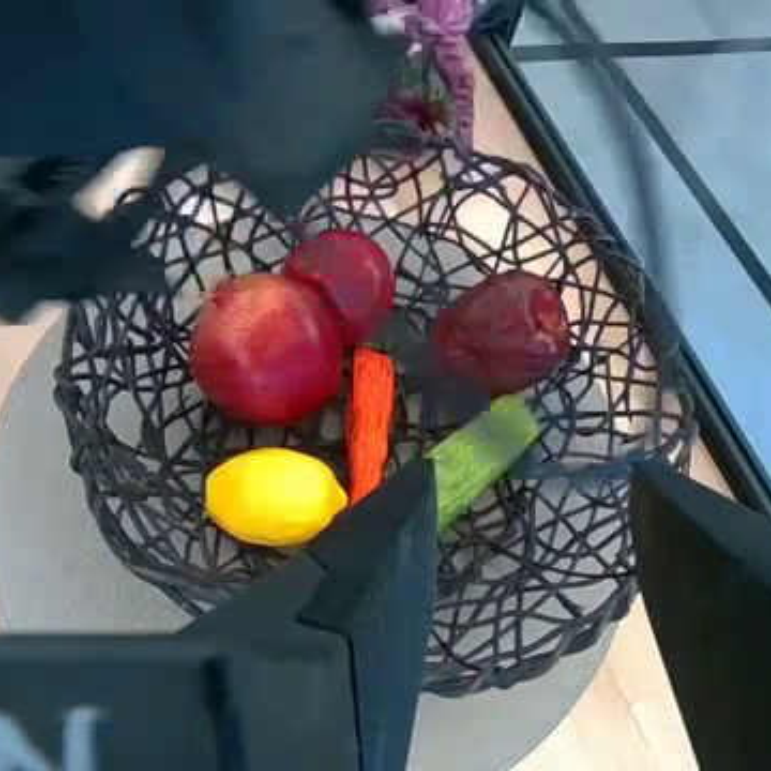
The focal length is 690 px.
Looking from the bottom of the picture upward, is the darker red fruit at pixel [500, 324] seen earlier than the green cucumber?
no

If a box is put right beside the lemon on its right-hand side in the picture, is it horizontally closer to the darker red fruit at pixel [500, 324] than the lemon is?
yes

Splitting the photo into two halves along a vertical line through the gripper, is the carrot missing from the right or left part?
right

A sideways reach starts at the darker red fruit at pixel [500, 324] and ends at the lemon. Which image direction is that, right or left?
left

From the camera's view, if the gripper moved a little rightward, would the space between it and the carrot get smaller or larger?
larger

